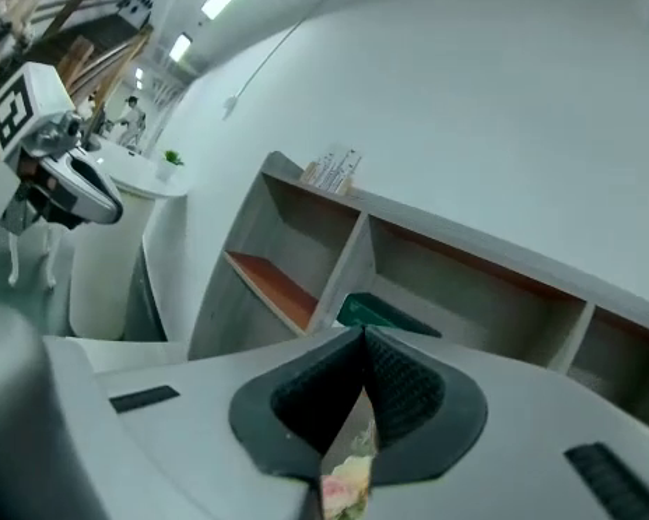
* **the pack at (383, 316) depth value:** 31.2 cm
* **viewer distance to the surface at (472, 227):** 32.0 cm
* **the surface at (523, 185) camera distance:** 26.4 cm
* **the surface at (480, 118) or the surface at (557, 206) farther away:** the surface at (480, 118)
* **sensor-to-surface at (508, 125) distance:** 27.8 cm
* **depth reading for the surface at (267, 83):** 92.5 cm
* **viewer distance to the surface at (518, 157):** 26.9 cm
